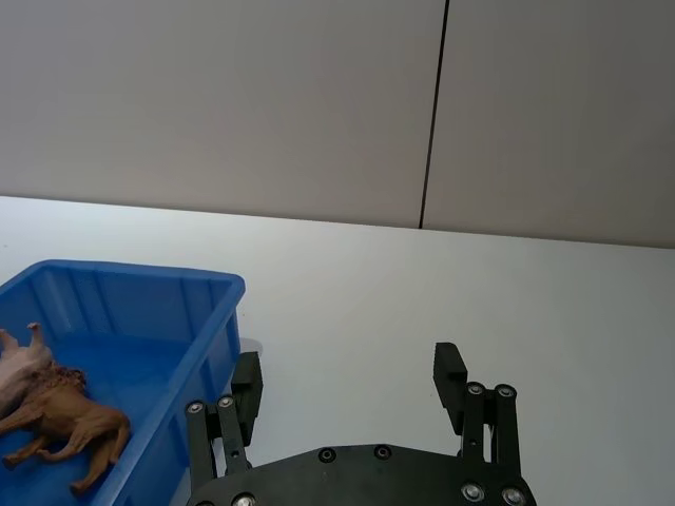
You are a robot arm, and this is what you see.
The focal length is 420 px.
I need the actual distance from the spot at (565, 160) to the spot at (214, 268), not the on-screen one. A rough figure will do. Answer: 17 inches
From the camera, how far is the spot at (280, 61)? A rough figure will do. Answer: 19 inches
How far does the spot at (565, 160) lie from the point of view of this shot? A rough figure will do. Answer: 19 inches
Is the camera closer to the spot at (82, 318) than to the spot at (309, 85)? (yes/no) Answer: Yes
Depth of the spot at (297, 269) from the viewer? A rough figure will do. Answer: 18 inches
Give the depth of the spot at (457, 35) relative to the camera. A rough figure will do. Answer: 17 inches
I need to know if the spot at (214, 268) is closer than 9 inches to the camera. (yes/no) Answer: No
